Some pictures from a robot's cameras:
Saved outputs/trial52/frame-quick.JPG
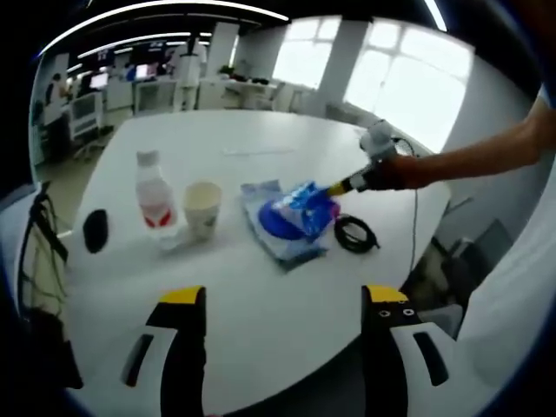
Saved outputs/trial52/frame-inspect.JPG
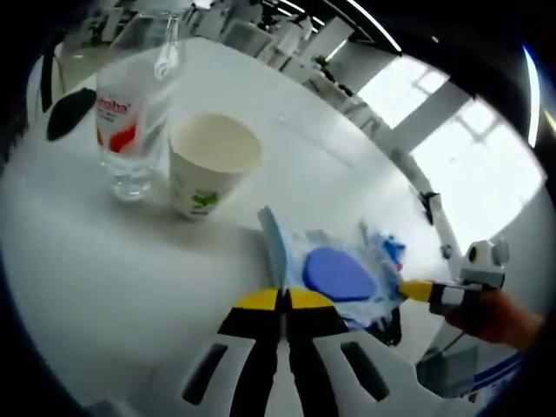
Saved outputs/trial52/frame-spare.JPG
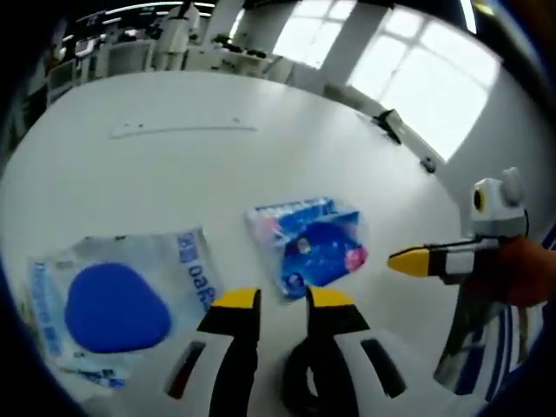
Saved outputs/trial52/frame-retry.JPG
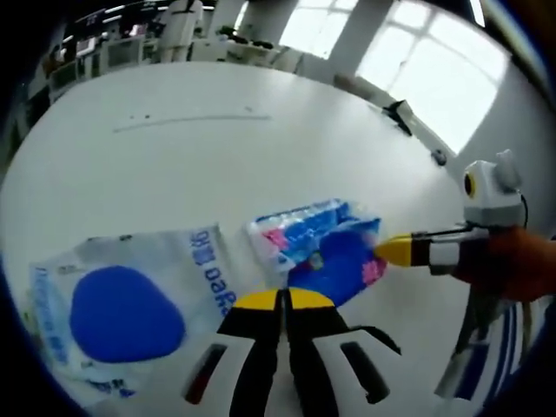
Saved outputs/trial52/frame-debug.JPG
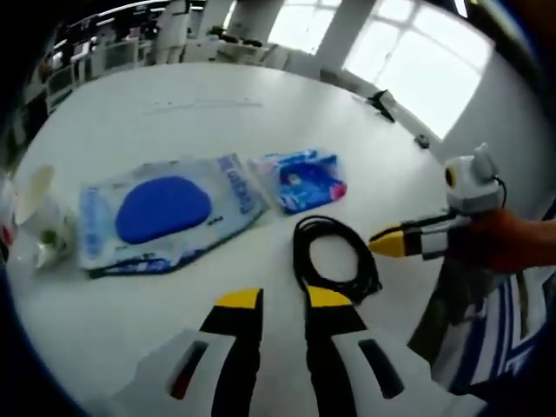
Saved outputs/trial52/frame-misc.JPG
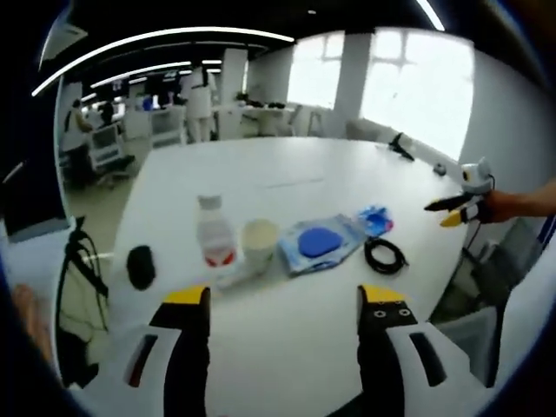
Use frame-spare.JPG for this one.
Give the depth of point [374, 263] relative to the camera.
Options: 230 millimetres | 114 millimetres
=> 230 millimetres
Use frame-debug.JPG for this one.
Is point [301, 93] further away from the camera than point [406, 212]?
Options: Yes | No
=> Yes
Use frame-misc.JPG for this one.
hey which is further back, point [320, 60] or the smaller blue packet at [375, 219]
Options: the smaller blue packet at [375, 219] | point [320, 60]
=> point [320, 60]
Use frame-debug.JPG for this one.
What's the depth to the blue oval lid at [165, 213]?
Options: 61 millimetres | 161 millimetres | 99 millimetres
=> 161 millimetres
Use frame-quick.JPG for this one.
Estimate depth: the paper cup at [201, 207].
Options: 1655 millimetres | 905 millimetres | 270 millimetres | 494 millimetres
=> 270 millimetres
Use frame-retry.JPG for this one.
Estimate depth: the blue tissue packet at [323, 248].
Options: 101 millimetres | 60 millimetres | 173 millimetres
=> 173 millimetres
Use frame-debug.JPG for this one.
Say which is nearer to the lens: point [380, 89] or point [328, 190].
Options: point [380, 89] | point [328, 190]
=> point [328, 190]
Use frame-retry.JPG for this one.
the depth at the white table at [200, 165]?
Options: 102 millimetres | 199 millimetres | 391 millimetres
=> 199 millimetres
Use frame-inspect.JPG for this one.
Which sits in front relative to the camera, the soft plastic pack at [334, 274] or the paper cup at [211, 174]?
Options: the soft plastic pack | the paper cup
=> the paper cup
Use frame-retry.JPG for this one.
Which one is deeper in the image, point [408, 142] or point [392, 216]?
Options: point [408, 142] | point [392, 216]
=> point [408, 142]
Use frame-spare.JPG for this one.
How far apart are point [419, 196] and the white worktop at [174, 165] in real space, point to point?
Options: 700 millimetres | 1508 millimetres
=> 700 millimetres
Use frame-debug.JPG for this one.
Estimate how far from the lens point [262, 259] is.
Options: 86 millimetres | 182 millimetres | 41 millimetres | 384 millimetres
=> 182 millimetres
